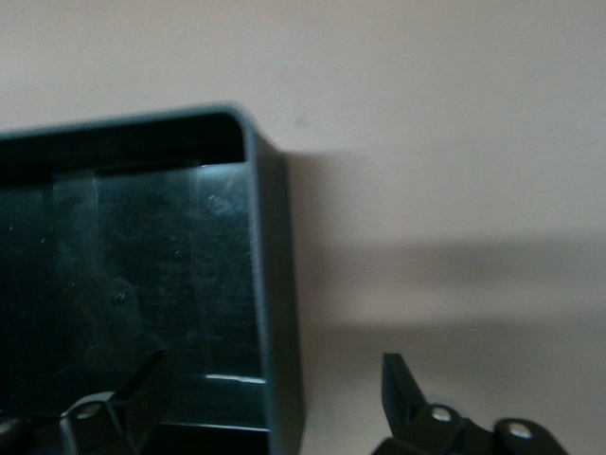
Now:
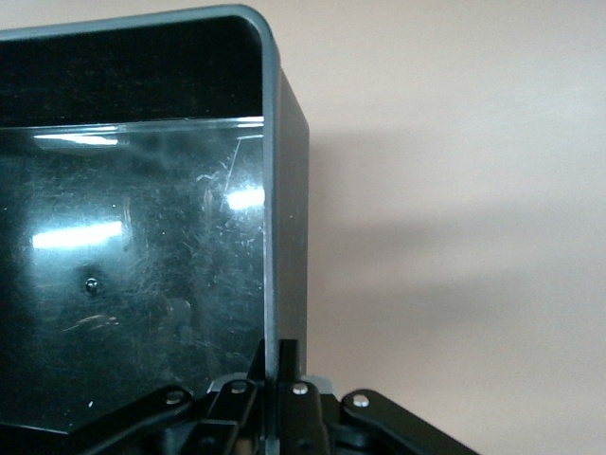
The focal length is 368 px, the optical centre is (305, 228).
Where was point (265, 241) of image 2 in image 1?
moved
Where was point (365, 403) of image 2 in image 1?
on the gripper
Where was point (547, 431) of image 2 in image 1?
out of view
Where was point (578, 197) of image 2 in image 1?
out of view
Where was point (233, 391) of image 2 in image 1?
on the gripper
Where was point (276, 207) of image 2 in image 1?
moved
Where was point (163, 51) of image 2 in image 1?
moved
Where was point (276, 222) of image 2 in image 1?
moved
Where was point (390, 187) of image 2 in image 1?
out of view
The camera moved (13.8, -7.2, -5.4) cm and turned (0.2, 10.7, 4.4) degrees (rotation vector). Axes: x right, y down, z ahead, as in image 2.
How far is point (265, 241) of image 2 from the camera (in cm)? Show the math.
Same point in image 1: it moved, so can't triangulate
Estimated depth ≈ 12.9 cm
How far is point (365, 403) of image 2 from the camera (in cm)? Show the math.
Same point in image 1: it moves with the camera, so can't triangulate
Estimated depth ≈ 10.8 cm
